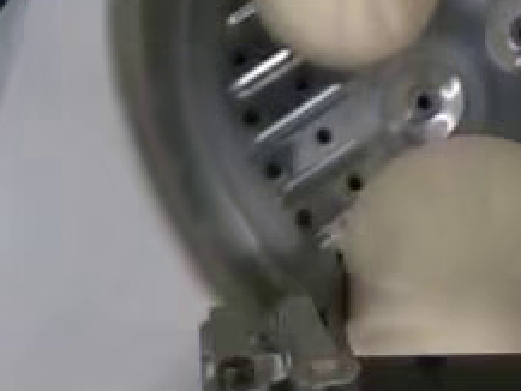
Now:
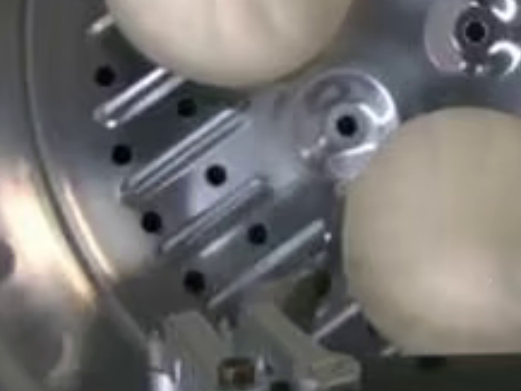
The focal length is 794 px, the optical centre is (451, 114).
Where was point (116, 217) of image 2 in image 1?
[243, 167]
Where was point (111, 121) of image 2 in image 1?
[242, 92]
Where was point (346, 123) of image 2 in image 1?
[424, 100]
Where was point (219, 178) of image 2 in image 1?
[326, 138]
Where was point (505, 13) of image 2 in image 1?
out of view
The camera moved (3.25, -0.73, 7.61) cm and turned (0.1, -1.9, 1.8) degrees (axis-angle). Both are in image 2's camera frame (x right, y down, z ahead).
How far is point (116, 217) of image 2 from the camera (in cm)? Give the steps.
In image 1: (243, 167)
Lens distortion: small
With the camera's turn undone = (243, 167) rotated by (-0.1, 1.9, -1.8) degrees = (273, 174)
Disparity in x = 273 − 116 = 157 px
Pixels from centre = 273 − 451 = -178 px
Depth = (focal length × move right − pixels from centre × move ahead) ÷ disparity = (794 × 3.25 − (-178) × 7.61) ÷ 157 = (2580.5 − (-1354.58)) ÷ 157 = 3935.08 ÷ 157 = 25.1 cm
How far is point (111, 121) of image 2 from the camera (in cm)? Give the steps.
In image 1: (242, 92)
Lens distortion: small
With the camera's turn undone = (242, 92) rotated by (-0.1, 1.9, -1.8) degrees = (269, 100)
Disparity in x = 269 − 111 = 158 px
Pixels from centre = 269 − 451 = -182 px
Depth = (focal length × move right − pixels from centre × move ahead) ÷ disparity = (794 × 3.25 − (-182) × 7.61) ÷ 158 = (2580.5 − (-1385.02)) ÷ 158 = 3965.52 ÷ 158 = 25.1 cm
